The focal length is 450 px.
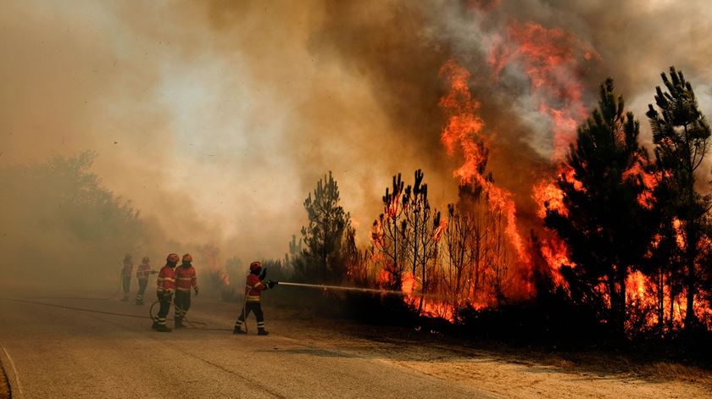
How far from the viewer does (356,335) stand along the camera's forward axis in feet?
44.4

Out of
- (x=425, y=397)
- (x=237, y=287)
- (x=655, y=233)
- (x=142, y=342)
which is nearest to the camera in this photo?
(x=425, y=397)

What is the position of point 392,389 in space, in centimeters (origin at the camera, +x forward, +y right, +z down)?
(682, 55, 285)

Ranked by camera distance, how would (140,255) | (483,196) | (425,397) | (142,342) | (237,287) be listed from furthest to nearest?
(140,255) > (237,287) > (483,196) > (142,342) > (425,397)

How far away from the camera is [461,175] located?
20.2 m

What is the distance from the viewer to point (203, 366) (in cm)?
792

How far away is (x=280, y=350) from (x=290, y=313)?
9.36 meters

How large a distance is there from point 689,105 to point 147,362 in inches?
601

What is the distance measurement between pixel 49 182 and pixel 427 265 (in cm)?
4713

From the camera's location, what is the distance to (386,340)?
12742 mm

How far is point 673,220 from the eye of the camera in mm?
12391

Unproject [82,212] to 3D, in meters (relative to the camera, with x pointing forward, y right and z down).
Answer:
(47.69, -28.74, 1.34)

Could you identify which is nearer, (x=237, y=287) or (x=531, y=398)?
(x=531, y=398)

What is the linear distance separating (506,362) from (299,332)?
619cm

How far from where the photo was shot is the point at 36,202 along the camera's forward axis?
4666cm

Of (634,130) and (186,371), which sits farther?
(634,130)

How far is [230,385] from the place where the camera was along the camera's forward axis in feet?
21.9

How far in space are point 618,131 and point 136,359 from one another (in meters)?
14.8

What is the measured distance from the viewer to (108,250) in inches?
1873

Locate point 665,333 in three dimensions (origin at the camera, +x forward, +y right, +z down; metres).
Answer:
(12.10, 8.27, 3.57)

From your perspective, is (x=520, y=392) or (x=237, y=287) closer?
(x=520, y=392)

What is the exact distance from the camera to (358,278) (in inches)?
821

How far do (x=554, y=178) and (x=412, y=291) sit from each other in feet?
23.4
